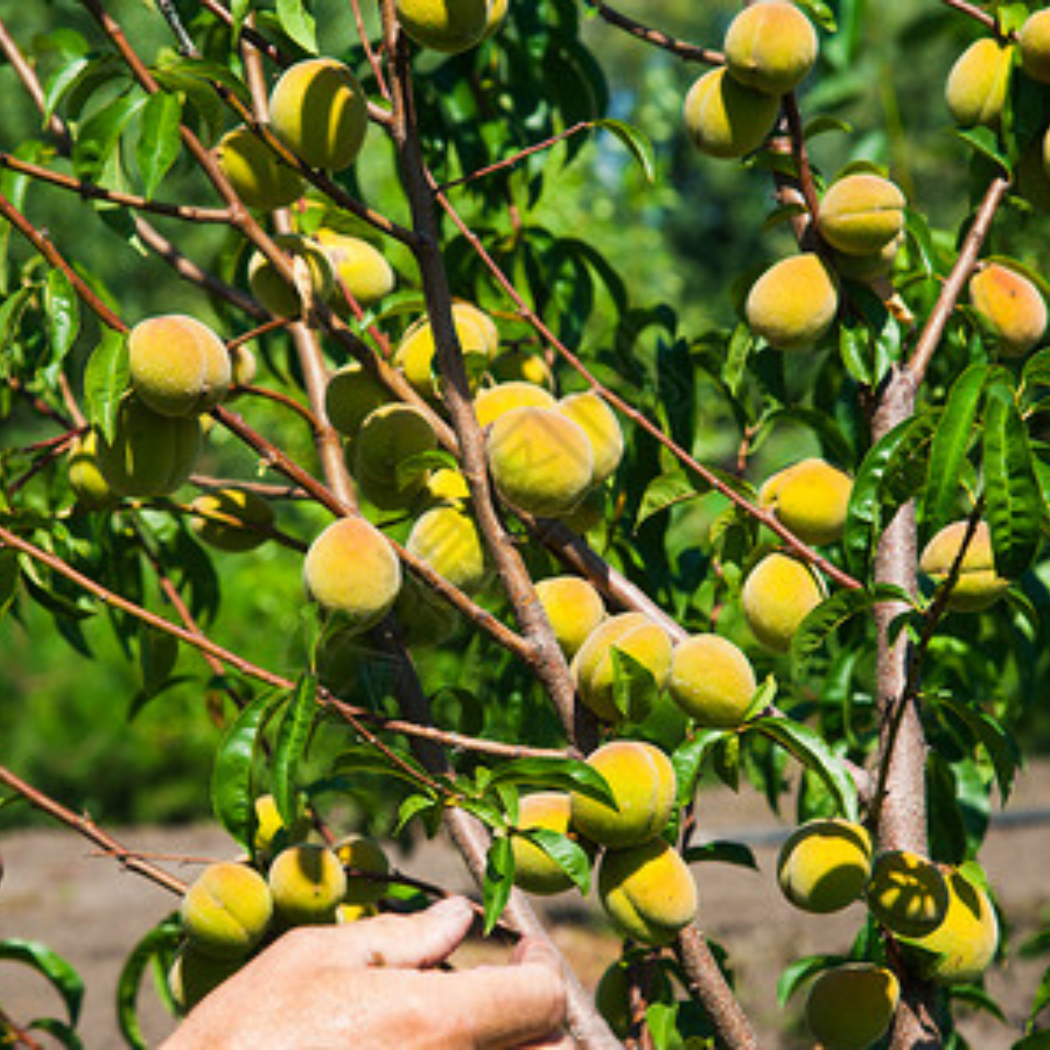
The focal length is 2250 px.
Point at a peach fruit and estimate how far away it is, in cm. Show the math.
Pixel: (631, 796)
Edges: (600, 841), (656, 747)
Apparent span = √((656 − 600)² + (841 − 747)²) = 109 px
Real span ≈ 5.2 cm
Distance from the camera = focal length × real span ÷ apparent span = 2250 × 5.2 ÷ 109 = 107.3 cm
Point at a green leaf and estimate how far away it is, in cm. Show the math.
Pixel: (953, 449)
Edges: (925, 533), (974, 365)
Apparent span = √((974 − 925)² + (533 − 365)²) = 175 px
Real span ≈ 7.7 cm
Distance from the camera = focal length × real span ÷ apparent span = 2250 × 7.7 ÷ 175 = 99.0 cm
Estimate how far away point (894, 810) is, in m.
1.16
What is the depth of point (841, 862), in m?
1.13
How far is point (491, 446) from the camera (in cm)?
111.2
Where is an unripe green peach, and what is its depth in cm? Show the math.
Pixel: (320, 113)
Edges: (299, 64), (341, 169)
Apparent span = √((341 − 299)² + (169 − 64)²) = 113 px
Real span ≈ 5.6 cm
Distance from the camera = focal length × real span ÷ apparent span = 2250 × 5.6 ÷ 113 = 111.5 cm
